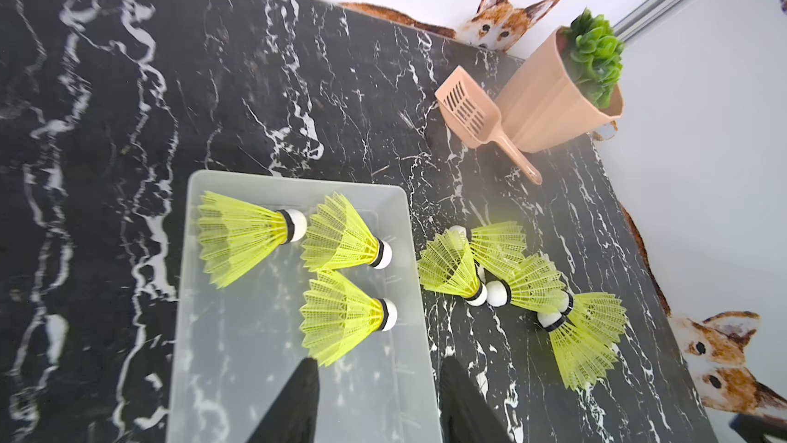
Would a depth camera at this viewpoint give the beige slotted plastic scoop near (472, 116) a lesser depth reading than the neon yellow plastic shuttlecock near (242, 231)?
No.
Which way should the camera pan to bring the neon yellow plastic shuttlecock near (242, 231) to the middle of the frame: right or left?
Left.
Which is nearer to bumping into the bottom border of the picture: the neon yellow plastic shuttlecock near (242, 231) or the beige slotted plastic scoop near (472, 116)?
The neon yellow plastic shuttlecock.
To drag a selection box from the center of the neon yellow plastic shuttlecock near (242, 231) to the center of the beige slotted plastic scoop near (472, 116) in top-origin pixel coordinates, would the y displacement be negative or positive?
Negative.
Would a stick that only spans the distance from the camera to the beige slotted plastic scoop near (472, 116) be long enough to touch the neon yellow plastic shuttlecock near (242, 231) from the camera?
Yes.
